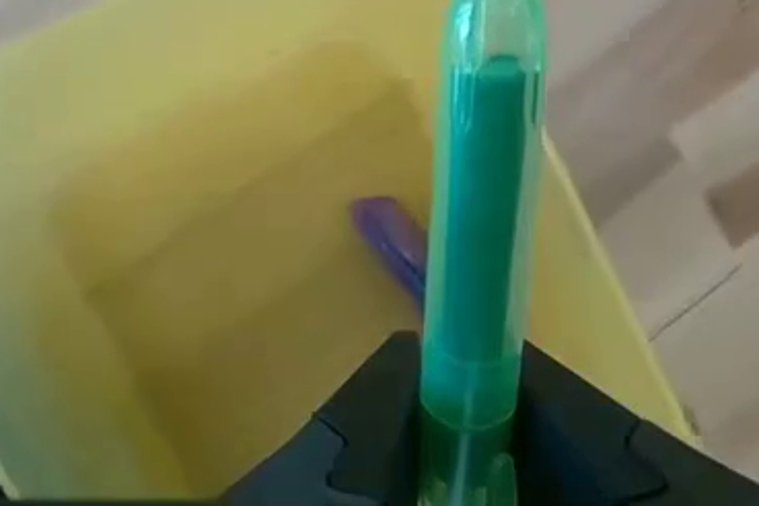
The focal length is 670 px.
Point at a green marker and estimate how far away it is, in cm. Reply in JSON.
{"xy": [488, 132], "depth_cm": 6.8}
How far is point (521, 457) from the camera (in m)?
0.08
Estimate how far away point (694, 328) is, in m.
0.22
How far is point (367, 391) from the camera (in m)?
0.08
